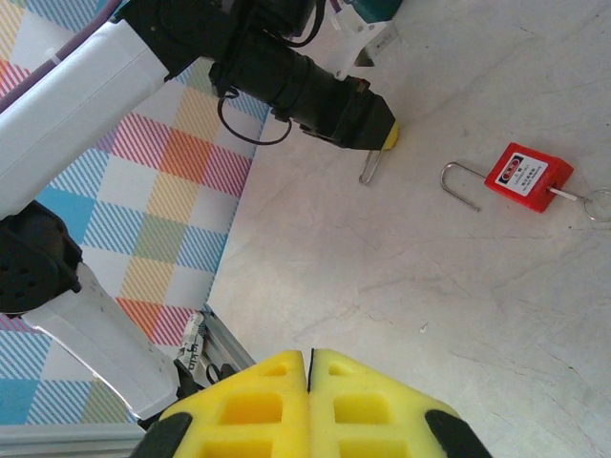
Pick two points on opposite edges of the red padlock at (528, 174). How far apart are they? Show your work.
True span ~ 3.9 cm
Endpoints: (515, 202), (539, 153)
Apparent span = sqrt((539 - 515)**2 + (202 - 153)**2) = 55 px
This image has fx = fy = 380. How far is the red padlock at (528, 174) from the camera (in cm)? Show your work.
Depth = focal length * true span / apparent span = 380 * 3.9 / 55 = 26.9 cm
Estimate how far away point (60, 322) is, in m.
0.351
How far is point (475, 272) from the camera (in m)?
0.311
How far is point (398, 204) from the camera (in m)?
0.404
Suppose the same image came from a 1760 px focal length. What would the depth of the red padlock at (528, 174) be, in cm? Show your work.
Depth = focal length * true span / apparent span = 1760 * 3.9 / 55 = 124.8 cm
